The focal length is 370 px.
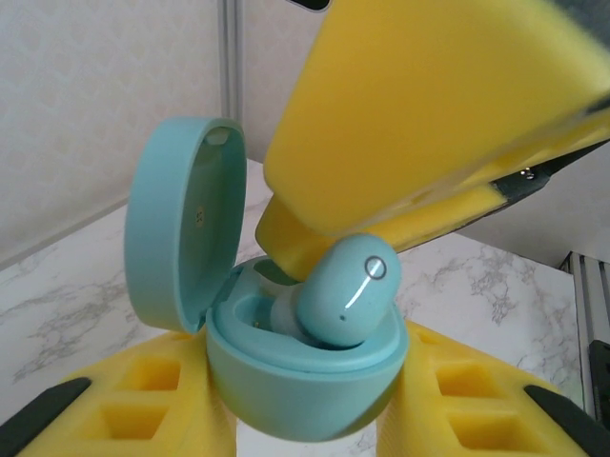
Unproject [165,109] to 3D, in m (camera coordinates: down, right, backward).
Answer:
(-0.220, -0.257, -0.691)

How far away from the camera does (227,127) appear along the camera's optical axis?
80 mm

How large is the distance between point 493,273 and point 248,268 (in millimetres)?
584

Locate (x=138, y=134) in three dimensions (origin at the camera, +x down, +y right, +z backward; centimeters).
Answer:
(-16.5, -29.2, -65.6)

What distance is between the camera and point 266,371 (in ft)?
0.20

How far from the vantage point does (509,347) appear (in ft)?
1.54

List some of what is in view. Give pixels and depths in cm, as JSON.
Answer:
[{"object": "wireless bluetooth earbuds", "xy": [348, 300], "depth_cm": 6.1}, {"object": "charging case", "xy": [287, 372], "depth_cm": 6.2}]

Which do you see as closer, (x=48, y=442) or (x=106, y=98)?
(x=48, y=442)

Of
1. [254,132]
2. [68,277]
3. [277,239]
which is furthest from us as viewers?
[254,132]

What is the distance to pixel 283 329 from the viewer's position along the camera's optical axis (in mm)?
69

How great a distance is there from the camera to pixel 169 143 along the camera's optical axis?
0.06 meters

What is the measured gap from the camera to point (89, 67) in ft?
1.75

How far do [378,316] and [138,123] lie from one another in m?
0.69

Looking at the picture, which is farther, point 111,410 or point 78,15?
point 78,15

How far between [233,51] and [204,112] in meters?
0.14

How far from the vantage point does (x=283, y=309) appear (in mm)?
71

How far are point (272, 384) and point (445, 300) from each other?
0.51 metres

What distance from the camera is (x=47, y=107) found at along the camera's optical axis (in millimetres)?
502
